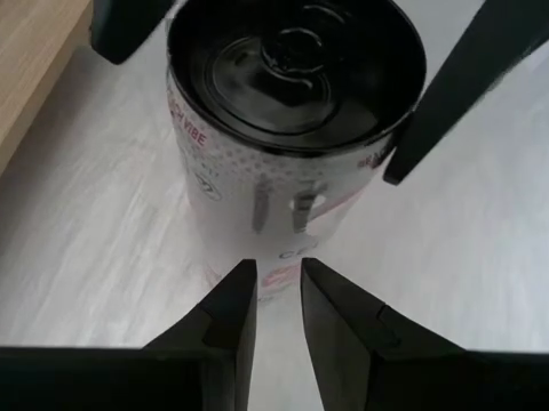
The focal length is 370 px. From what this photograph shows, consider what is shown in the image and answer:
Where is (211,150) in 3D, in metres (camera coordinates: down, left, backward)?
(-0.012, 0.014, -0.081)

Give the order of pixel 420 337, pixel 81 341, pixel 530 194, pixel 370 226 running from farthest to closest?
pixel 530 194 > pixel 370 226 > pixel 81 341 > pixel 420 337

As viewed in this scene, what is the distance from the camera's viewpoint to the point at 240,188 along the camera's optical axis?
86mm

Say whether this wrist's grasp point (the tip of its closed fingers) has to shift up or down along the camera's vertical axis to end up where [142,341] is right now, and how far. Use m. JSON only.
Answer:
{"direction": "down", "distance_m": 0.055}

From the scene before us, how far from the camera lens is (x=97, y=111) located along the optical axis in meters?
0.252

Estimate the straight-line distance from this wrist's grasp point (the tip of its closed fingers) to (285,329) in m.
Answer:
0.111

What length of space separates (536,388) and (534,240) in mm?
258

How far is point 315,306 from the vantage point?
8.8 centimetres

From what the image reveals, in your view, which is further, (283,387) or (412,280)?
(412,280)

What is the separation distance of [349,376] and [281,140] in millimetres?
47

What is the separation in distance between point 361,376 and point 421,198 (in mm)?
212

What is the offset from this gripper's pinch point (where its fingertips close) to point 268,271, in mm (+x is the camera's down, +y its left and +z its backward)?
(3, 2, -19)

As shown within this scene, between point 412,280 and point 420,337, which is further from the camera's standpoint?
point 412,280

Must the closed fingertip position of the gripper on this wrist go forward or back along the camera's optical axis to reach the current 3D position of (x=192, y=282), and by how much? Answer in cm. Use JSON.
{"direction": "forward", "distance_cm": 10.3}

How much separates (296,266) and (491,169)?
7.98 inches

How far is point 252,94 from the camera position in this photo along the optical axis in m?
0.080

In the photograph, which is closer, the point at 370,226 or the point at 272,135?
the point at 272,135

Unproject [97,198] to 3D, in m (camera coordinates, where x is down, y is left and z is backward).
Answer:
(-0.005, 0.113, -0.226)

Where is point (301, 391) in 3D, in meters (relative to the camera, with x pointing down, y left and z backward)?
(0.099, -0.014, -0.197)

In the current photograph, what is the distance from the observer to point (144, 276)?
0.210m

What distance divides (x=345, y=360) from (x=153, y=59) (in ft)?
0.892

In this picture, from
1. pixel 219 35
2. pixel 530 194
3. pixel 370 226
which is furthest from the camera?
pixel 530 194

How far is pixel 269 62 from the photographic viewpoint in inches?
3.28

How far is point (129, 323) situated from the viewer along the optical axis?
0.198 metres

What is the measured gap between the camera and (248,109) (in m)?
0.078

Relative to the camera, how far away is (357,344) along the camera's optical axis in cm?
6.5

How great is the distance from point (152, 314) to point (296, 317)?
0.268 ft
